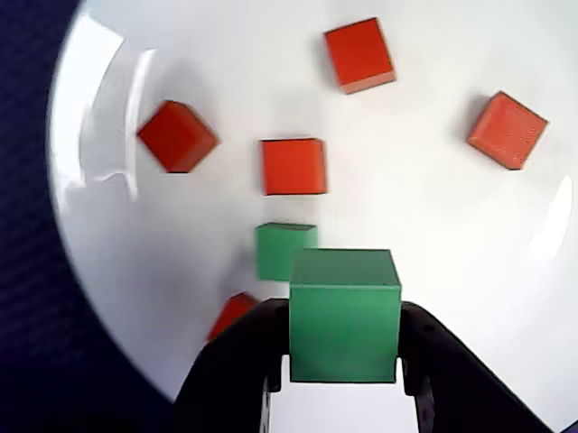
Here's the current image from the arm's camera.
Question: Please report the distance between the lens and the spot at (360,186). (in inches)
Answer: ~8.6 in.

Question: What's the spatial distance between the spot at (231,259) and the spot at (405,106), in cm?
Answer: ~10.7 cm.

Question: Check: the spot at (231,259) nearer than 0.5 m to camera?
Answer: Yes.

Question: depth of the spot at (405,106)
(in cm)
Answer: ~21.5 cm.

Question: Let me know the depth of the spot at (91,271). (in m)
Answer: ~0.232 m.

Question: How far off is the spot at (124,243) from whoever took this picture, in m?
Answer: ~0.235 m.

